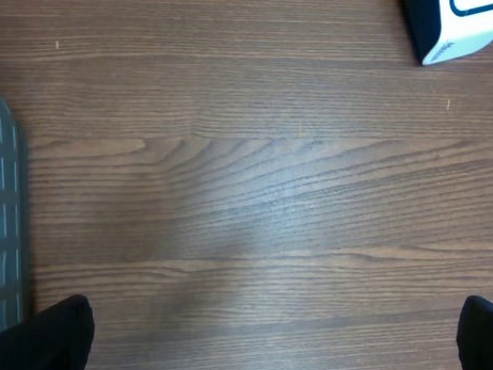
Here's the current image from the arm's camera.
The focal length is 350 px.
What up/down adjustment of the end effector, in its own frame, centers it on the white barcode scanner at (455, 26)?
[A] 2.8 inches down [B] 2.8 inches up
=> [B] 2.8 inches up
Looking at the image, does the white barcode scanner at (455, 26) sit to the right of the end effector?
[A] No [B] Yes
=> [B] Yes
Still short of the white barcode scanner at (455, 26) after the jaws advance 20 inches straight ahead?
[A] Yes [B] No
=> [B] No
